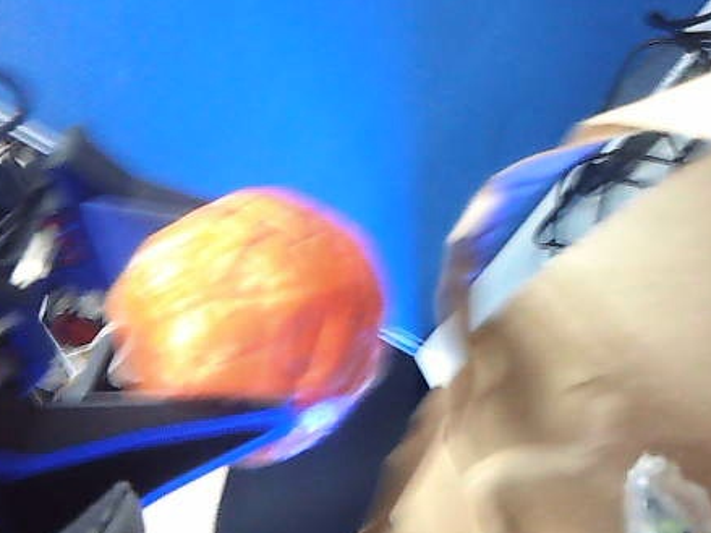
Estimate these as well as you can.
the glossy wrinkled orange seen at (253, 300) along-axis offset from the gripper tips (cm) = 8.7
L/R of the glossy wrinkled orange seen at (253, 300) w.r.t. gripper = left
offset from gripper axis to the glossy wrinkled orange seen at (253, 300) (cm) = left 4.4; down 4.0
